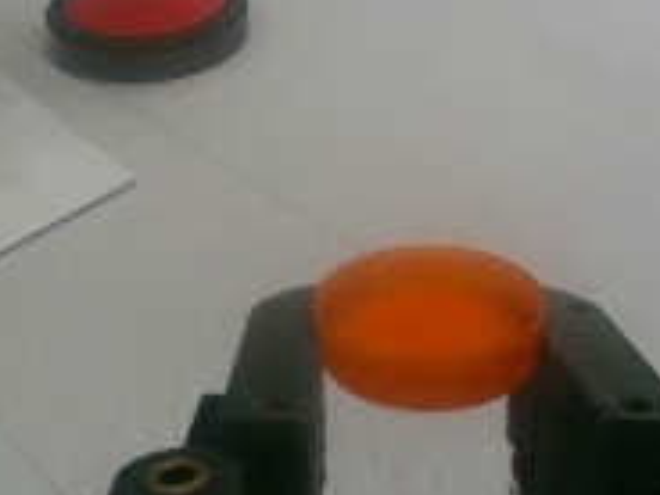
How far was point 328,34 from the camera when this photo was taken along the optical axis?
0.935 feet

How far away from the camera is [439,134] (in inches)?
9.37

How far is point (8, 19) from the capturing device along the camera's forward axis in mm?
294

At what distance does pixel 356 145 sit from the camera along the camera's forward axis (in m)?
0.234

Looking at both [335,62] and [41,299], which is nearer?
[41,299]

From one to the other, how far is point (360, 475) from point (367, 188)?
9.1 cm

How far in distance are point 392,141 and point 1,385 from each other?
0.127 m

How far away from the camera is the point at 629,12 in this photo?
295mm

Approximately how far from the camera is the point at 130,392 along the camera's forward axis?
167mm

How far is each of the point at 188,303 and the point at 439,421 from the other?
67 millimetres

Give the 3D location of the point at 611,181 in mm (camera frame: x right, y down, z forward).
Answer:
(80, -19, 220)

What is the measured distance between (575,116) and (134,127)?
136 millimetres

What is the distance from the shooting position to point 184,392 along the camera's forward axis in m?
0.167

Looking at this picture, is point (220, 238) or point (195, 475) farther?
point (220, 238)

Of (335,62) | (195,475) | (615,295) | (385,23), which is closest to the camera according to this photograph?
(195,475)

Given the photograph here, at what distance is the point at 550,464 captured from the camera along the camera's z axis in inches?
3.27

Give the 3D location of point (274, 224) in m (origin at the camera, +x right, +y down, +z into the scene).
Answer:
(-0.014, -0.006, 0.208)

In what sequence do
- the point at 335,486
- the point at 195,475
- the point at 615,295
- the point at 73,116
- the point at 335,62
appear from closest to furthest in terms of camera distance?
the point at 195,475, the point at 335,486, the point at 615,295, the point at 73,116, the point at 335,62

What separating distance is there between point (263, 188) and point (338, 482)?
0.095m

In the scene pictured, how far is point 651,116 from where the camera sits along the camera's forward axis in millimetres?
245

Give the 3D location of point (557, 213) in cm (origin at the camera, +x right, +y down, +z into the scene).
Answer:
(6.2, -0.9, 21.0)

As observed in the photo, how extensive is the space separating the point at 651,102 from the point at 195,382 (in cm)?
17.2
